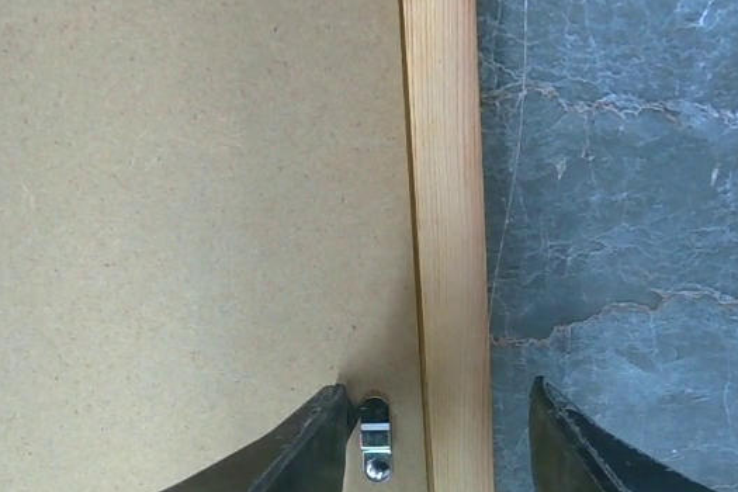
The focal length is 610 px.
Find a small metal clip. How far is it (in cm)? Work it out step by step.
Location: (371, 409)
Opposite edges: (372, 396), (378, 482)
Span in the image = sqrt((378 - 372)**2 + (482 - 396)**2) = 86 px
Actual span ~ 2.3 cm
Depth = focal length * actual span / span in the image = 610 * 2.3 / 86 = 16.3 cm
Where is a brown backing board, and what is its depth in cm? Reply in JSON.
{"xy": [135, 262], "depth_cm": 15.1}
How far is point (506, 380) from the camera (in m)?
0.17
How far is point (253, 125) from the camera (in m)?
0.15
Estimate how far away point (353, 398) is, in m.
0.16
